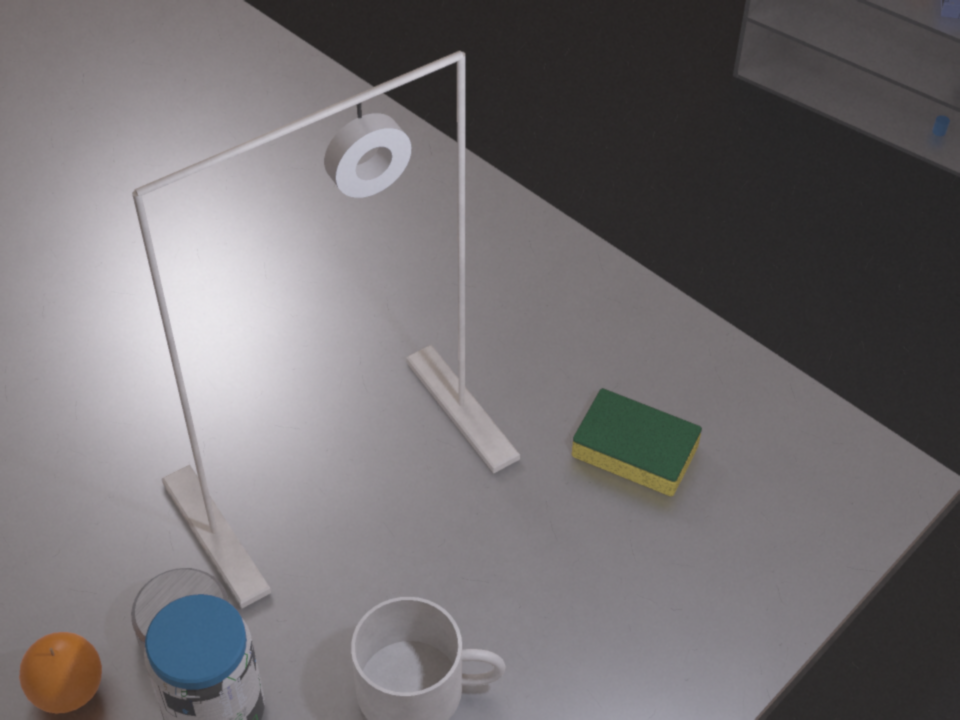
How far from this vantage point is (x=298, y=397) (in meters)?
1.58

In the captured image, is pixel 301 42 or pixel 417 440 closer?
pixel 417 440

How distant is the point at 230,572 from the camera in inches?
56.85

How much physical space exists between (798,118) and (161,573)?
5.768 feet

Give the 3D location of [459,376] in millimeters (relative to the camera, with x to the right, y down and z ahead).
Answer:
(-20, 16, 1525)

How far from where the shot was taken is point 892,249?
2.64m

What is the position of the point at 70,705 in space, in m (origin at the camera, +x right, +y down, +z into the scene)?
(-0.343, 0.289, 1.340)

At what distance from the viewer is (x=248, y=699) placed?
1312 mm

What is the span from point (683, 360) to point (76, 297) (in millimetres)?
629

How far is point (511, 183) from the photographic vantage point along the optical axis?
1765 millimetres

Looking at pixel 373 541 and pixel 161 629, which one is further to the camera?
pixel 373 541

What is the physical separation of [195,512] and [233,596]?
9.2cm

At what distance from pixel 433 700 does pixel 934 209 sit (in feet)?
5.52

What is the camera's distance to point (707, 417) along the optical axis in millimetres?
1570

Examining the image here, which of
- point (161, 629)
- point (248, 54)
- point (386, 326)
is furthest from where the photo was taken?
point (248, 54)

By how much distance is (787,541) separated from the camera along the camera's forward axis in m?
1.48

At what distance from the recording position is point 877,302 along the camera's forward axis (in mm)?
2570
